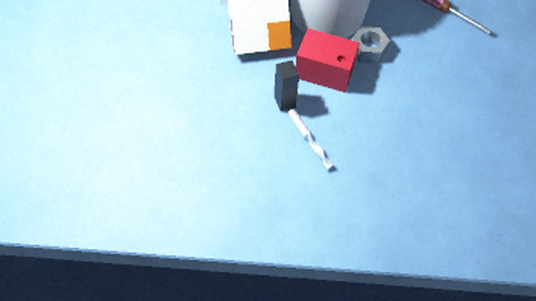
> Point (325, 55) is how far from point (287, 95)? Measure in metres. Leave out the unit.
0.06
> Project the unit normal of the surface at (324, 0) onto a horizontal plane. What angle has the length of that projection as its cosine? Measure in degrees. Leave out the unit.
3
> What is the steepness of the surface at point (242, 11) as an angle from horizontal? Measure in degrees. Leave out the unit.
55
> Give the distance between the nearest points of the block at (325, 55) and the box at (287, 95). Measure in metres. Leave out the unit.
0.02
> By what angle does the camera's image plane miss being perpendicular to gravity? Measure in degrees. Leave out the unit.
31
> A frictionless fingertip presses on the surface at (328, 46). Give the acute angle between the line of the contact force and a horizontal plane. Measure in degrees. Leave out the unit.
90
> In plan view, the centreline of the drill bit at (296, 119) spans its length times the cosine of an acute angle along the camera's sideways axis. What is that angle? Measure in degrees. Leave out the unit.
60
